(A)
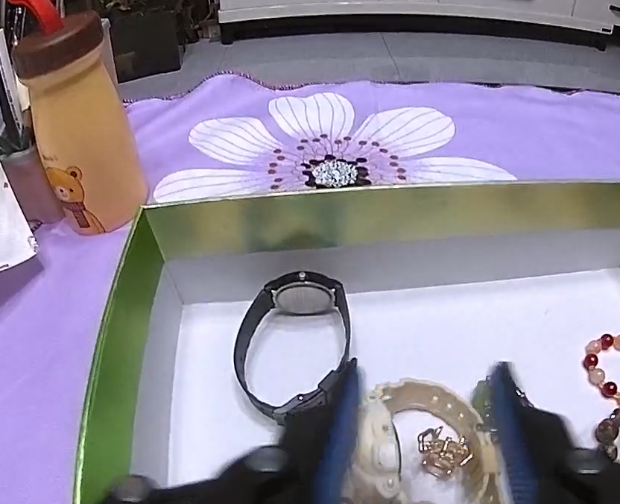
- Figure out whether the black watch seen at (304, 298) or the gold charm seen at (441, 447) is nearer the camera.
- The gold charm seen at (441, 447) and the black watch seen at (304, 298) differ in depth, and the closer of them is the gold charm.
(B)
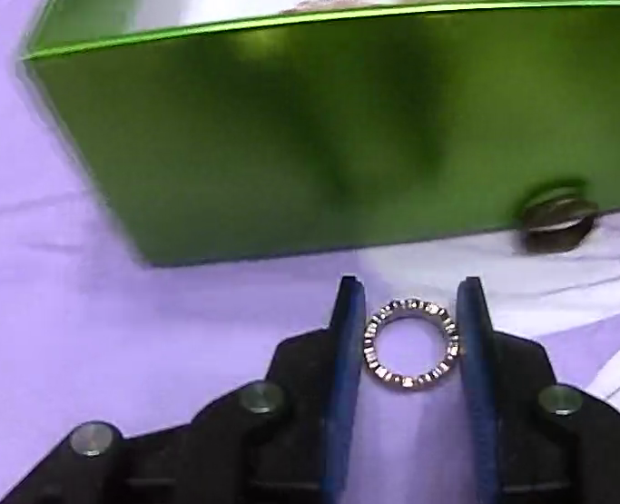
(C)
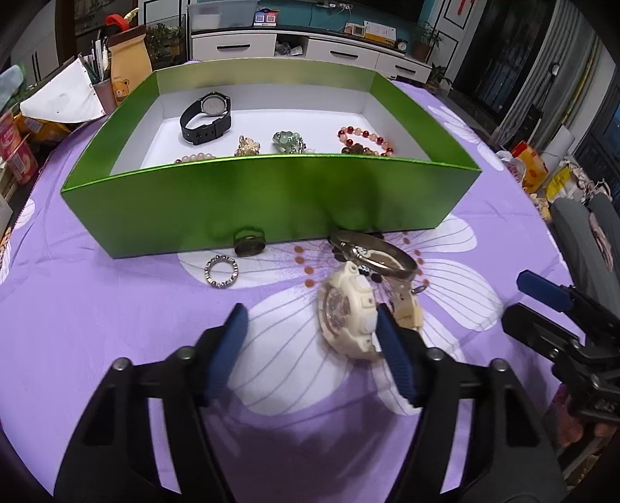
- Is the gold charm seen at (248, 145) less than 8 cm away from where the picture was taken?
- nope
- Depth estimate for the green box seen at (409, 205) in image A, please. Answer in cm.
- Relative to the camera, the green box seen at (409, 205) in image A sits at a depth of 20.6 cm.
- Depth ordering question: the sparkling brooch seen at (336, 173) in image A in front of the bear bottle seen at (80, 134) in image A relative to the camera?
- nope
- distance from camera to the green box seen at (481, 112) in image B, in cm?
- From the lens, the green box seen at (481, 112) in image B is about 9.9 cm away.
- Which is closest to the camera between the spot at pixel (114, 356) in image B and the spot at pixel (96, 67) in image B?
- Of the spot at pixel (114, 356) in image B and the spot at pixel (96, 67) in image B, nearest the camera position is the spot at pixel (96, 67) in image B.
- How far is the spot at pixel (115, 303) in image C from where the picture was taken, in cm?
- The spot at pixel (115, 303) in image C sits 11.6 cm from the camera.
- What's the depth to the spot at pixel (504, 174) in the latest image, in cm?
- The spot at pixel (504, 174) in the latest image is at a depth of 31.9 cm.
